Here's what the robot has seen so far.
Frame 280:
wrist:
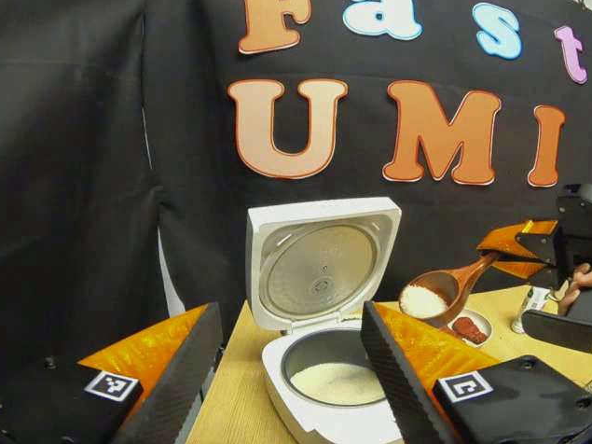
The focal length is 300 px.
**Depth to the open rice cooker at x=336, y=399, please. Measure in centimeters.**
42.0 cm

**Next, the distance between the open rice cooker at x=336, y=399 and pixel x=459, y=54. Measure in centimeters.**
99.4 cm

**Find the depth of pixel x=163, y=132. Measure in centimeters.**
81.8 cm

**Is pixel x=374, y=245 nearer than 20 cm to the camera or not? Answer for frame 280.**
nope

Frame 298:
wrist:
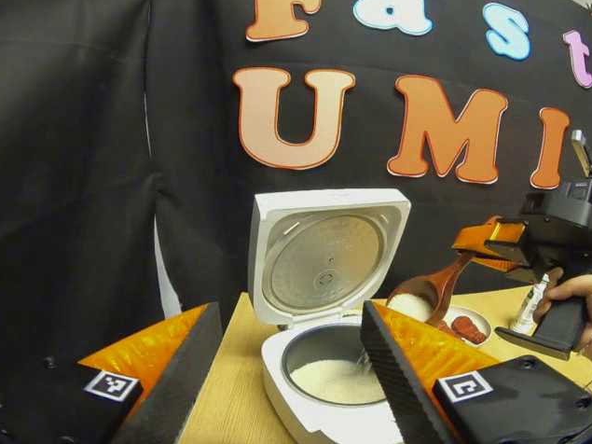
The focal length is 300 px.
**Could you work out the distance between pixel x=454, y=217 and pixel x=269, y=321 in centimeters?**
64.0 cm

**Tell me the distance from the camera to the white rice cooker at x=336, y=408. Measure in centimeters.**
29.8 cm

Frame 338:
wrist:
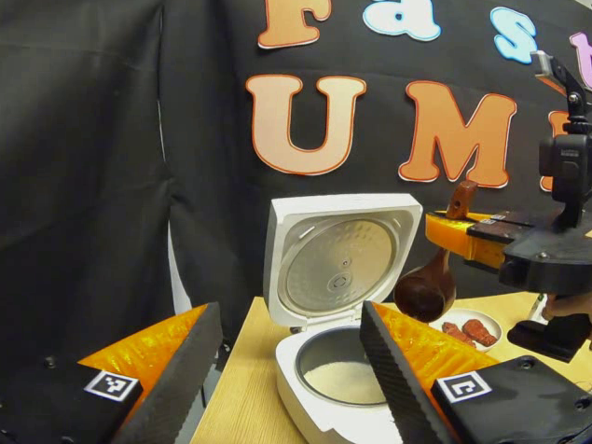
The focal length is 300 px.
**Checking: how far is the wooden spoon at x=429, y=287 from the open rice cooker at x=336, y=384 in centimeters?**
28.1 cm

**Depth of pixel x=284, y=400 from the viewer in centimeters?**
40.3 cm

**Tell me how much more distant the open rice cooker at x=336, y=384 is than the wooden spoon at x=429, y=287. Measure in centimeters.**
13.0 cm

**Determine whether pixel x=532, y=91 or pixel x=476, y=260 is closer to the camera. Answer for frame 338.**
pixel x=476, y=260

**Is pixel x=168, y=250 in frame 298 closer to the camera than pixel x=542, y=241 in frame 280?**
nope

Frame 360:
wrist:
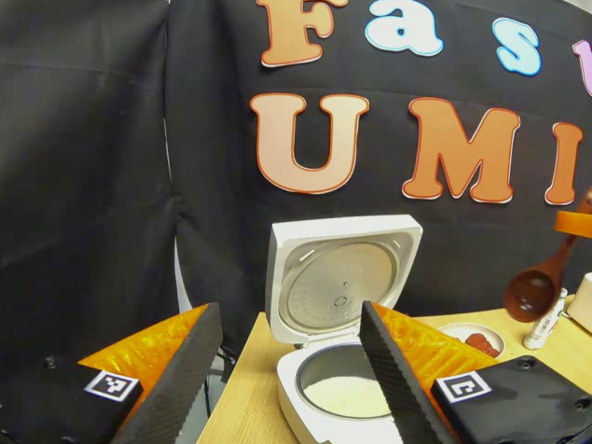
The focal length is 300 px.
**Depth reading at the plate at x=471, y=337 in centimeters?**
62.4 cm

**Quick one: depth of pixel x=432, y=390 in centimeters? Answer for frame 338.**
7.5 cm

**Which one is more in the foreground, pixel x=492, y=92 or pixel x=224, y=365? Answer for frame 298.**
pixel x=224, y=365

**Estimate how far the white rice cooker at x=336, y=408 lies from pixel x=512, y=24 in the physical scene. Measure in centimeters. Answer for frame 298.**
118.1 cm

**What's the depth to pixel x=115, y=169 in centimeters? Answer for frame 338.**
65.7 cm

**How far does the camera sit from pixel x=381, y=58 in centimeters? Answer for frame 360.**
68.9 cm

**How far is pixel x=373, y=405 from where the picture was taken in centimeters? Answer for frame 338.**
29.6 cm

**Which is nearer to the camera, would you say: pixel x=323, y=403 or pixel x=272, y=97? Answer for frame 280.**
pixel x=323, y=403

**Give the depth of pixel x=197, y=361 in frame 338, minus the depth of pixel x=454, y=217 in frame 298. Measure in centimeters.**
-67.3 cm

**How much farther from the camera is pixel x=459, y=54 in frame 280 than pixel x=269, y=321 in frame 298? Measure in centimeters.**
19.9 cm

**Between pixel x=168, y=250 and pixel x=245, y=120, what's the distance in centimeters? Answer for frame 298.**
54.6 cm

